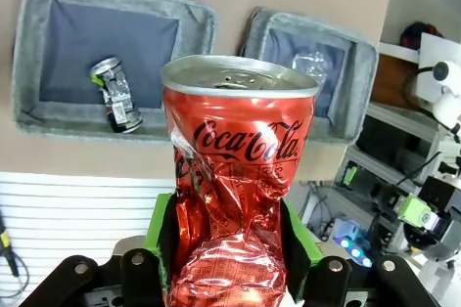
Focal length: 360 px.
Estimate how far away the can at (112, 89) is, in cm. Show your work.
Actual size ≈ 11.7 cm
Opposite edges: (102, 61), (129, 132)
Size in pixels = √((129 - 102)² + (132 - 61)²) = 76 px
Depth = focal length × actual size / size in pixels = 360 × 11.7 / 76 = 55.4 cm
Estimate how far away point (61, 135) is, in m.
0.481
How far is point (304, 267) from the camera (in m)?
0.110
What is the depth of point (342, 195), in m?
1.909
